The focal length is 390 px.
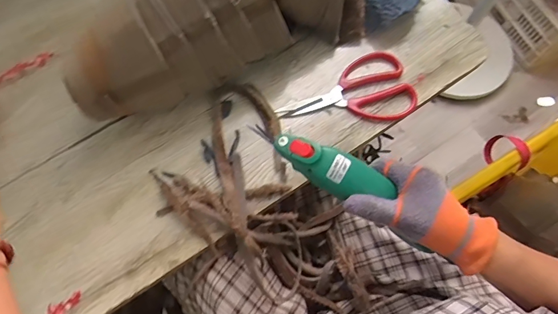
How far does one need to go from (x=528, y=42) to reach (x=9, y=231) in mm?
1291

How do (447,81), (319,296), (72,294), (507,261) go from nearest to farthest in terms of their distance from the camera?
(507,261)
(72,294)
(319,296)
(447,81)

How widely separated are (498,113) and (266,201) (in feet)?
2.987

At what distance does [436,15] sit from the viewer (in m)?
0.609

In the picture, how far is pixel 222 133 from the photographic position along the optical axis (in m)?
0.532

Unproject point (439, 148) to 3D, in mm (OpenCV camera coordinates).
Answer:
(483, -27, 1192)

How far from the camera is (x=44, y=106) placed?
54.8 cm

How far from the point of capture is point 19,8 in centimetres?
62.9

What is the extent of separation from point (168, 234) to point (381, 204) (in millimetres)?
262

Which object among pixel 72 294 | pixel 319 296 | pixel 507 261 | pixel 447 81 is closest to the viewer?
pixel 507 261

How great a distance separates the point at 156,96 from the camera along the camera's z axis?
1.554ft

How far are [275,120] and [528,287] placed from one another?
336mm

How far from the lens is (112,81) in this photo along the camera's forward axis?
44.2cm

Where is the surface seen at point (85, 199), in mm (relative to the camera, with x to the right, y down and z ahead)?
(-247, 54, 504)

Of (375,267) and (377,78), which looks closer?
(375,267)

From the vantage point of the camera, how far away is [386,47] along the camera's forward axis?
60.6cm

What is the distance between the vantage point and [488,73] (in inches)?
48.96

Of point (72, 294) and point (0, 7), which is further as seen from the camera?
point (0, 7)

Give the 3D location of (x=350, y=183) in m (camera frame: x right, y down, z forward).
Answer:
(0.068, 0.026, 0.380)

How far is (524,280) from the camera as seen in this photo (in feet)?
1.191

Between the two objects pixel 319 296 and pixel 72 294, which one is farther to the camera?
pixel 319 296

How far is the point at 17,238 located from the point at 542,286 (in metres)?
0.570

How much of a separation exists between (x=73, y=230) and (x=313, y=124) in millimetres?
336
